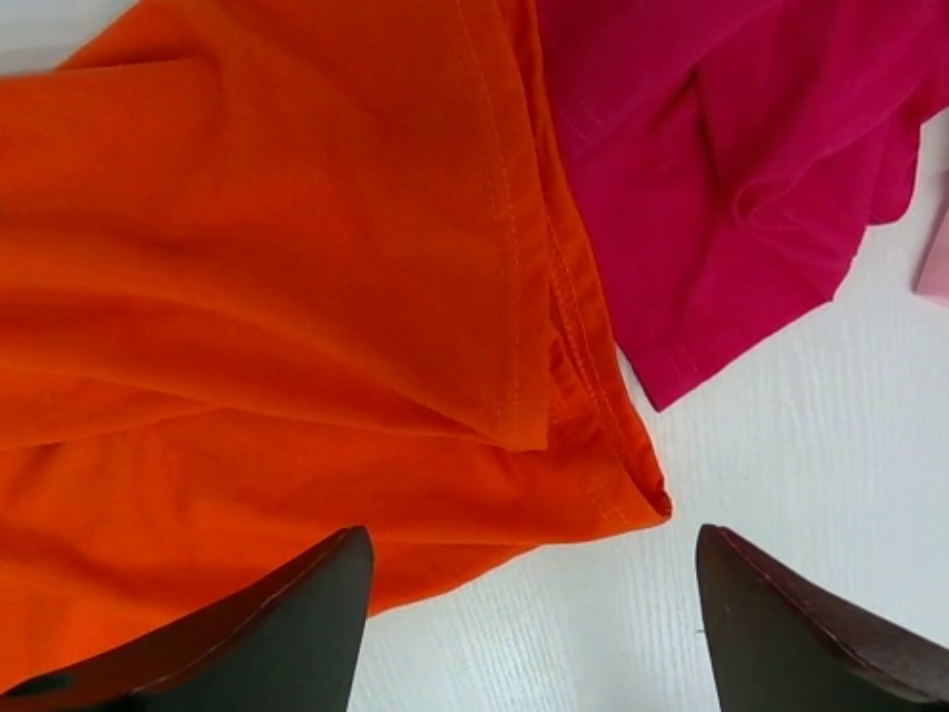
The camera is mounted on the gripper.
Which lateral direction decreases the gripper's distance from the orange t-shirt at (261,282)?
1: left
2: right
1: left
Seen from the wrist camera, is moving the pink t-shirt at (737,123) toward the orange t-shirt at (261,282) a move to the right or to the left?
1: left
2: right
1: left
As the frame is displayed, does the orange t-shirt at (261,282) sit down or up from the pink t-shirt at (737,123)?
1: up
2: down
2: down
